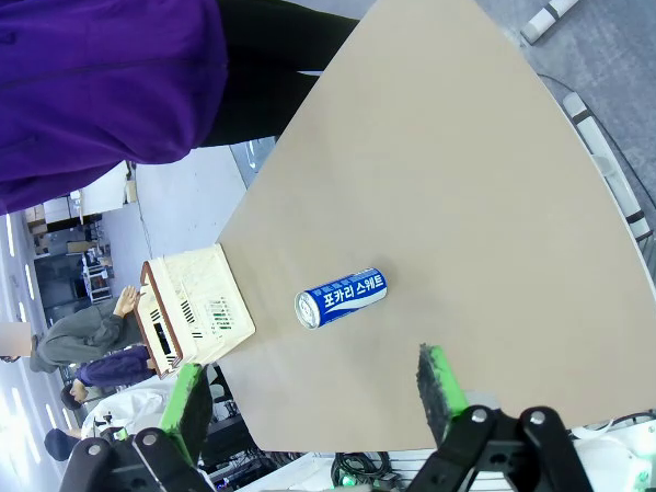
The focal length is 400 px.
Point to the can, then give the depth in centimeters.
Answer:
(342,298), 52.0 centimeters

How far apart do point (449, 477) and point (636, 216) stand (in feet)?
3.590

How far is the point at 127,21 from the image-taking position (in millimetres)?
536

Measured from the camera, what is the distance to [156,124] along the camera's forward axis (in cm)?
66.6

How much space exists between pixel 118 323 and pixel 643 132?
91.27 inches

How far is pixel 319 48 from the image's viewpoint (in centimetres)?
87.7

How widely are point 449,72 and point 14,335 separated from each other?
2204 millimetres

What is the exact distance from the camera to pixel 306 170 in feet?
2.198

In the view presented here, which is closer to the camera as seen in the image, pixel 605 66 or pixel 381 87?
pixel 381 87

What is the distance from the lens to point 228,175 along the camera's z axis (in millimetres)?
2621

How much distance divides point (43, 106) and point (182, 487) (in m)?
0.670

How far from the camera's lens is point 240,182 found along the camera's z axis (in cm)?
252.4

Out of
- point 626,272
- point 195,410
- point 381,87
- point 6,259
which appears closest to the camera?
point 195,410

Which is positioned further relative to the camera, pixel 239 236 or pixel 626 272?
pixel 239 236

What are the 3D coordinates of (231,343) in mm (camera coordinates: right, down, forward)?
(-242, 244, 947)

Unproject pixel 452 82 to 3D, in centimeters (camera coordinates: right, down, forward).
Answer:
(14.8, -19.3, 42.3)

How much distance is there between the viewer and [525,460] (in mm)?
87

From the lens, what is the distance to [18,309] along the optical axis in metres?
4.722
